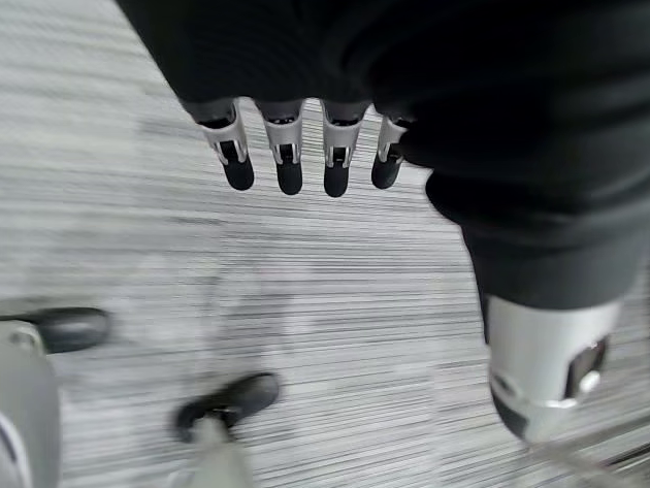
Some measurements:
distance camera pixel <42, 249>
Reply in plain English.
From the viewpoint of this photo, pixel <42, 249> is 0.493 m away.

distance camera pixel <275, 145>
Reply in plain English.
From the viewpoint of this photo, pixel <275, 145> is 0.169 m away.

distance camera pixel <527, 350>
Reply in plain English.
From the viewpoint of this photo, pixel <527, 350> is 0.078 m away.

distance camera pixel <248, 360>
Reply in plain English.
From the viewpoint of this photo, pixel <248, 360> is 0.571 m away.

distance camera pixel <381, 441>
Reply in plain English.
From the viewpoint of this photo, pixel <381, 441> is 0.636 m away.

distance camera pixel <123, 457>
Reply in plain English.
From the viewpoint of this photo, pixel <123, 457> is 0.481 m away.

